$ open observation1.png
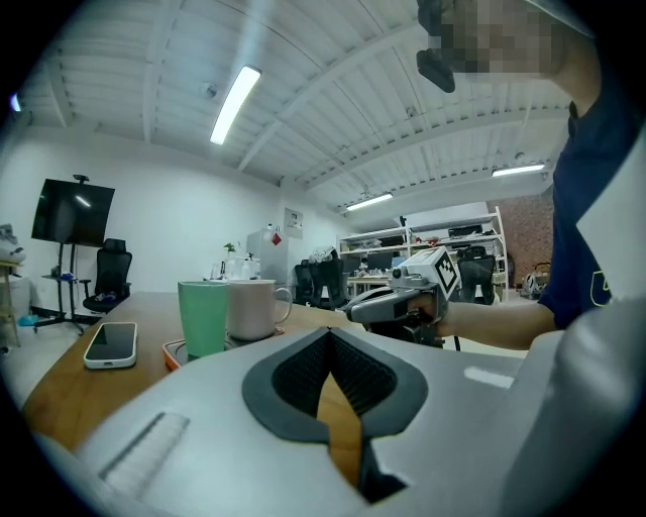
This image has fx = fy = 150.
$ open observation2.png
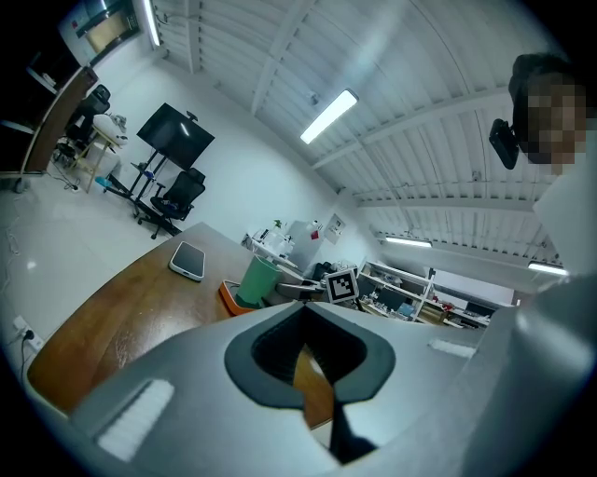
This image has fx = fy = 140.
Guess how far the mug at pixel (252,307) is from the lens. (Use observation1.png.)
I'd say 0.7 feet.
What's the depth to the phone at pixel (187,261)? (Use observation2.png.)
Close to 0.9 feet.
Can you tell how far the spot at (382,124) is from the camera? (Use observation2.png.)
Around 5.0 feet.
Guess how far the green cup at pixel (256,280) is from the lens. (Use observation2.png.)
Close to 0.9 feet.
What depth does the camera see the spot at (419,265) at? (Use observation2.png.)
11.0 feet or so.
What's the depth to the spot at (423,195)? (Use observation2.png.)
Roughly 6.7 feet.
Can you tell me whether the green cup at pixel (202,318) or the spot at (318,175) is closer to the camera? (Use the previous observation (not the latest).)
That would be the green cup at pixel (202,318).
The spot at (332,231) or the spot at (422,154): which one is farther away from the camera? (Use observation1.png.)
The spot at (332,231) is farther.
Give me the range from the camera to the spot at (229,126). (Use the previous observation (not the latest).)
The depth is 4.4 feet.
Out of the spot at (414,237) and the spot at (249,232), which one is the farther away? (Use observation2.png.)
My answer is the spot at (414,237).
